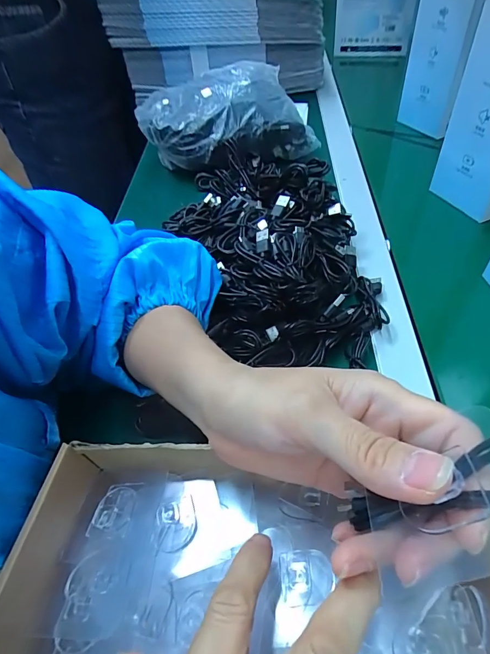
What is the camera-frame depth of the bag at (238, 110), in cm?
52.0
